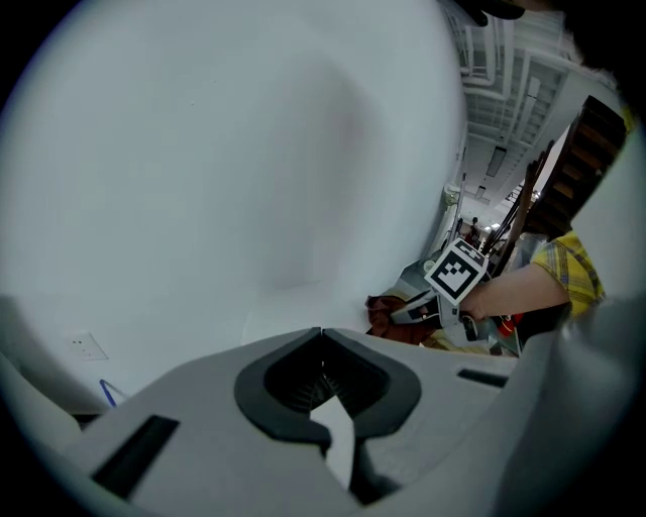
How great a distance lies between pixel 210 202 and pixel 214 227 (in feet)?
0.13

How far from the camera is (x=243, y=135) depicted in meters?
0.17

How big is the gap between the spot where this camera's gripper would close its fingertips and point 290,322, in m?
0.18

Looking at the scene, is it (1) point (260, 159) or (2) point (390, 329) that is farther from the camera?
(2) point (390, 329)

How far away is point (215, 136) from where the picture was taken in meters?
0.15

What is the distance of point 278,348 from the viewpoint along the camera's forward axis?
72 millimetres

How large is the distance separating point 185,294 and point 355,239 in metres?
0.46

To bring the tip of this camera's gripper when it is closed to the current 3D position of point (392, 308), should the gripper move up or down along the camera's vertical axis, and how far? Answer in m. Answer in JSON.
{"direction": "down", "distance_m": 0.054}

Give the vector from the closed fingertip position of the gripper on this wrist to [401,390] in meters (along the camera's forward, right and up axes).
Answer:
(-0.068, 0.021, 0.005)

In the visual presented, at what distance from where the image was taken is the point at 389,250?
75.8 centimetres

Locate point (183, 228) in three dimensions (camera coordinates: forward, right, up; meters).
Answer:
(0.172, -0.198, 0.041)

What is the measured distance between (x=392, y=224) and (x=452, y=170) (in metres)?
1.51

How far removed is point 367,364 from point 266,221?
0.26 metres

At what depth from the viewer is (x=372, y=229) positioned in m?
0.54

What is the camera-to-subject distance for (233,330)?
1.021 ft

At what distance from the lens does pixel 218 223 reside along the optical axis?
205 mm

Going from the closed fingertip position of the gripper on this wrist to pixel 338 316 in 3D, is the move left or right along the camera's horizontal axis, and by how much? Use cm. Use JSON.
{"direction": "right", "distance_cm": 2.8}

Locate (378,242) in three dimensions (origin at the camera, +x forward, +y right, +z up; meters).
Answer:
(0.619, 0.236, 0.061)

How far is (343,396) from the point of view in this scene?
7.7cm

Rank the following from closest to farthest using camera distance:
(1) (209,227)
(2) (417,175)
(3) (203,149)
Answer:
1. (3) (203,149)
2. (1) (209,227)
3. (2) (417,175)

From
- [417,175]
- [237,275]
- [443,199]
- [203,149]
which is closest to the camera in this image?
[203,149]

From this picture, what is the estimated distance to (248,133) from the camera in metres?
0.17

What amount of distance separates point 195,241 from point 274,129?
0.21 metres

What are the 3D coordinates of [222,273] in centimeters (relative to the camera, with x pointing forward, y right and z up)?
(24.3, -17.6, -2.8)

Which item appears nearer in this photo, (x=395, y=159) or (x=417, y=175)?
(x=395, y=159)

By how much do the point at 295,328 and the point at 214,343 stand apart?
0.22 meters

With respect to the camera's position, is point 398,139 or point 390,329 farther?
point 398,139
